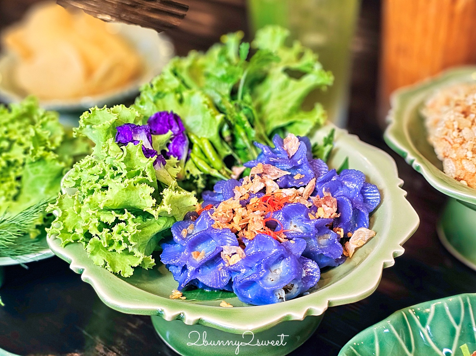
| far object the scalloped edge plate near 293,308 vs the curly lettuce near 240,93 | curly lettuce |
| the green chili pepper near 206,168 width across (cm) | 0.5 |
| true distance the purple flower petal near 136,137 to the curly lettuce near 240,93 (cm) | 9.7 |
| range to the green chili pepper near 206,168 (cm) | 43.1 |
